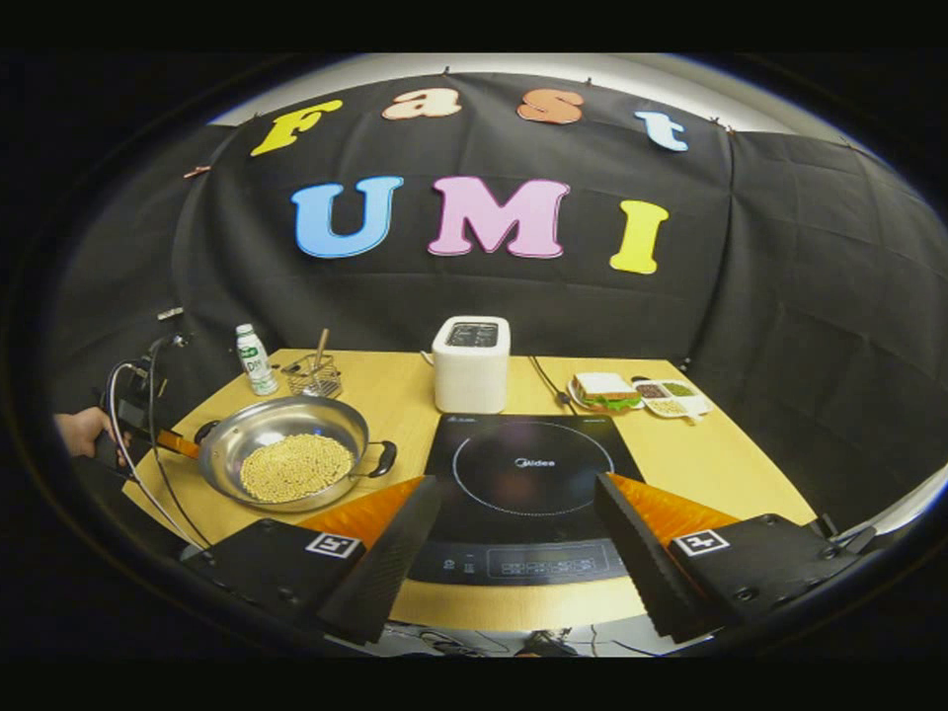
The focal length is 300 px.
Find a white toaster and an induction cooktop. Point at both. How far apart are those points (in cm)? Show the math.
White toaster: pixel (472, 339), depth: about 51.6 cm
Induction cooktop: pixel (516, 465), depth: about 37.3 cm
Difference across the image: about 21.9 cm
Depth difference = 51.6 - 37.3 = 14.3 cm
Straight-line distance = sqrt(difference across the image^2 + depth difference^2) = sqrt(21.9^2 + 14.3^2) = 26.2 cm
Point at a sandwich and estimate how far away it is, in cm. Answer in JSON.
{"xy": [604, 393], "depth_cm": 54.9}
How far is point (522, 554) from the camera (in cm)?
24.7
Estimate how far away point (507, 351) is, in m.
0.480
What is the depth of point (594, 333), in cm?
95.1
